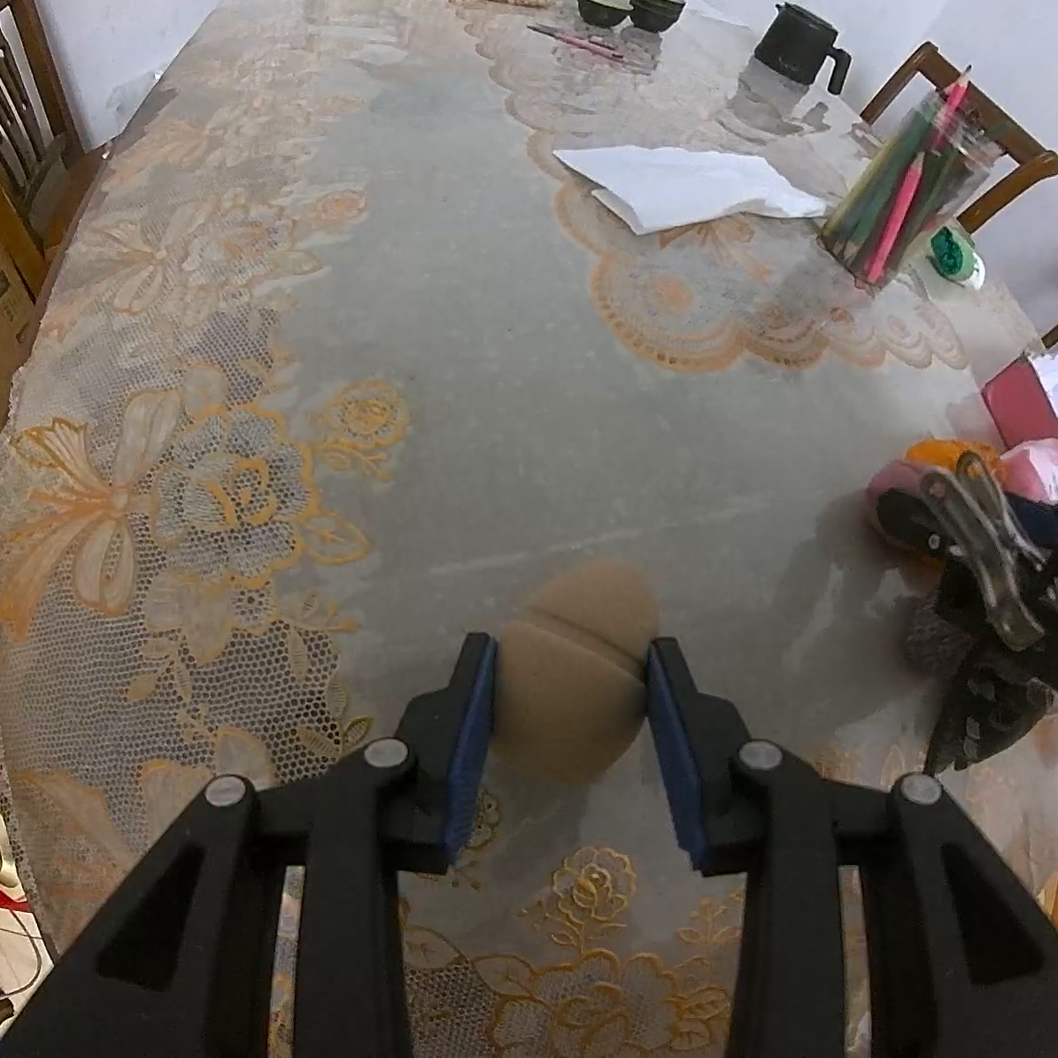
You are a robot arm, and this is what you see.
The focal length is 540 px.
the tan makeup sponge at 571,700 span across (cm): 3.1
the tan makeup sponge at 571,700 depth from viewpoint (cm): 11.0
